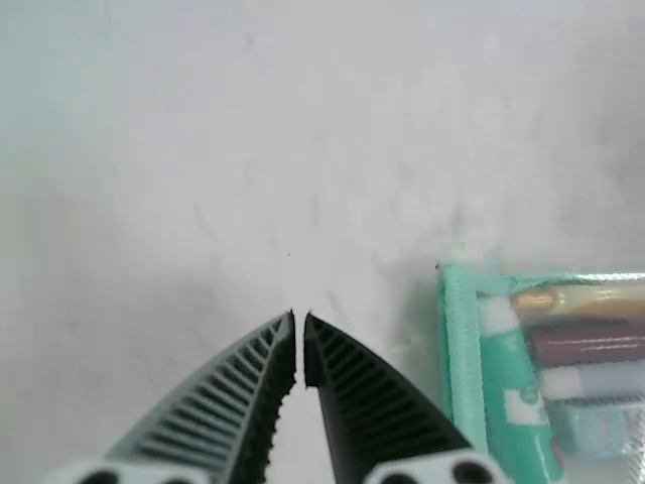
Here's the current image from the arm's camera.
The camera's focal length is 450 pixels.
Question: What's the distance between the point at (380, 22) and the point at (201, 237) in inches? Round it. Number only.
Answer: 5

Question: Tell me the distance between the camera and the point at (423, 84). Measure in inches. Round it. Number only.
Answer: 8

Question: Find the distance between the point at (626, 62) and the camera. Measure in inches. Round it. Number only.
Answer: 8

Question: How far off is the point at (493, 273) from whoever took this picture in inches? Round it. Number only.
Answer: 8

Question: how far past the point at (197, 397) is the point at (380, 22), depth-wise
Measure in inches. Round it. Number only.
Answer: 5

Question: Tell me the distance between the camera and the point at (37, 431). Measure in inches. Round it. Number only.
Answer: 8

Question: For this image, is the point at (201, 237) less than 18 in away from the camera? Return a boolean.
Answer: true

